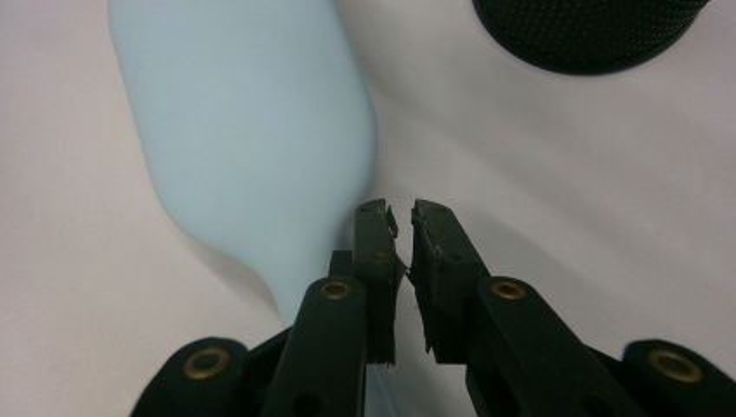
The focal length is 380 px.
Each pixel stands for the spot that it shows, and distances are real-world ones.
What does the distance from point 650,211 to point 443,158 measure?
2.79 inches

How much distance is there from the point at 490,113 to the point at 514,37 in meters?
0.029

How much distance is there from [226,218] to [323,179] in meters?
0.027

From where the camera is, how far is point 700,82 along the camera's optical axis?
13.2cm

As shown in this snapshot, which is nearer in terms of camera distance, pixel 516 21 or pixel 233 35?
pixel 233 35

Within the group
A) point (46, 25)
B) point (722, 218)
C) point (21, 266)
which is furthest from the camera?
point (46, 25)

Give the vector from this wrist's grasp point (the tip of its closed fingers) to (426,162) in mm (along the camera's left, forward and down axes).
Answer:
(-13, 27, -23)

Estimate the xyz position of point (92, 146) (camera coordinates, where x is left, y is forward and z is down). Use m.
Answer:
(0.117, 0.159, -0.026)

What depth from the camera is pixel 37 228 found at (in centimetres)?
15.4

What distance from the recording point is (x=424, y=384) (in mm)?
123

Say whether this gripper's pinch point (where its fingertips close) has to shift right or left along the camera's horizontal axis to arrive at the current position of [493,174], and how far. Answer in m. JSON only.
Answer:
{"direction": "right", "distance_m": 0.036}

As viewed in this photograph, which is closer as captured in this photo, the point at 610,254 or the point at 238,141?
the point at 238,141

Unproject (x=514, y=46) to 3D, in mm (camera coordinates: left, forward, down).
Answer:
(-55, 140, -60)

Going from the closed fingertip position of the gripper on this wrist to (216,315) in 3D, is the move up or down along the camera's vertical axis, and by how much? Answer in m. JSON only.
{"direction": "down", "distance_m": 0.033}

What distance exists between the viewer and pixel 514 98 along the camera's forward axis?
0.140m

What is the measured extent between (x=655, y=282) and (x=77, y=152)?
0.225 meters

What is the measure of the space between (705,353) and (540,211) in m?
0.064

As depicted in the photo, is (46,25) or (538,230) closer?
(538,230)

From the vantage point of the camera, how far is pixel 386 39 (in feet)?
0.499

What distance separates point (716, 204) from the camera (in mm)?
123

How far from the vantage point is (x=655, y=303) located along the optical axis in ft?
0.393

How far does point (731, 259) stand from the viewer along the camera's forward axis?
120 mm

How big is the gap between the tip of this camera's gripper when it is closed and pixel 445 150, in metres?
0.043

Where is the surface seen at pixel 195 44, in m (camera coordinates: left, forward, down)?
(0.046, 0.100, -0.043)

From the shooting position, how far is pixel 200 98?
0.323 ft

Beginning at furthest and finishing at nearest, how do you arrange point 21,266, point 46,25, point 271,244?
point 46,25, point 21,266, point 271,244

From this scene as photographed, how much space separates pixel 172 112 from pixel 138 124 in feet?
0.041
